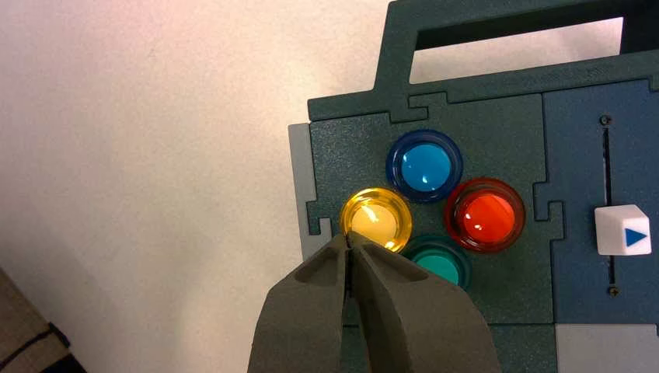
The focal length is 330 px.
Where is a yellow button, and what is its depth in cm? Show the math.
Position in the image: (376, 218)
Edge pixels: (344, 203), (411, 228)
Span in pixels = sqrt((411 - 344)**2 + (228 - 203)**2) = 72 px
True span ~ 3.2 cm
Distance from the camera = focal length * true span / span in pixels = 330 * 3.2 / 72 = 14.7 cm
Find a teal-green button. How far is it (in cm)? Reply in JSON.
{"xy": [438, 263], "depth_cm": 14.4}
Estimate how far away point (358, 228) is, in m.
0.149
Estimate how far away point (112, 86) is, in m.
0.267
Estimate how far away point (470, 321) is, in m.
0.072
